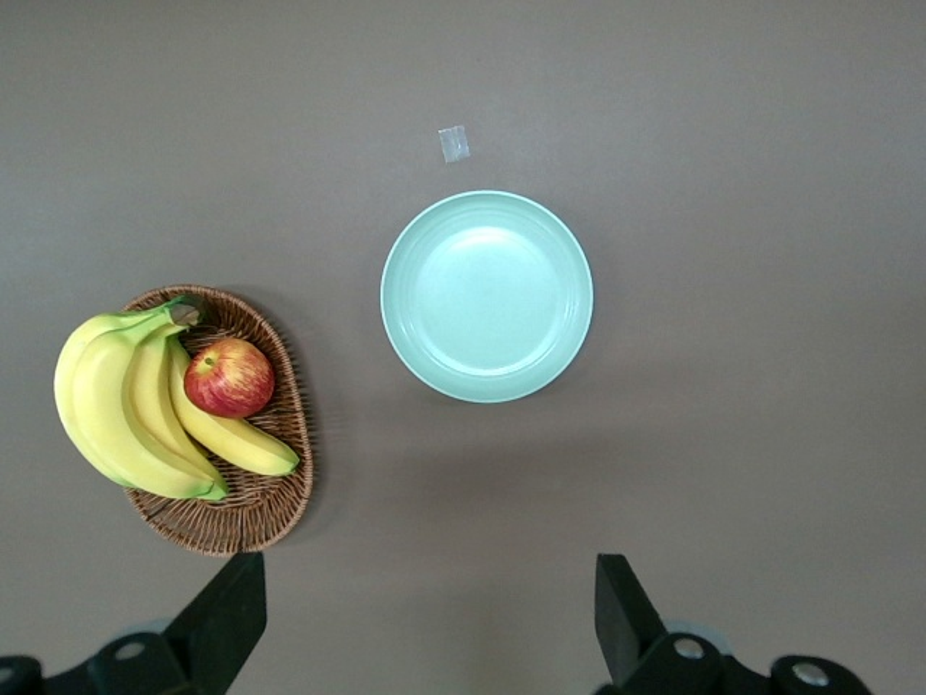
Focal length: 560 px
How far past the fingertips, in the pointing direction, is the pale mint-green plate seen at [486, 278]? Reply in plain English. Looking down the gripper's axis, the fingertips are behind the pale mint-green plate seen at [486, 278] by 38.4cm.
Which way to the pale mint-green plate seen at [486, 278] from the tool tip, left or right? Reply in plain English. For alignment with the pale mint-green plate seen at [486, 278], the direction of travel is right.
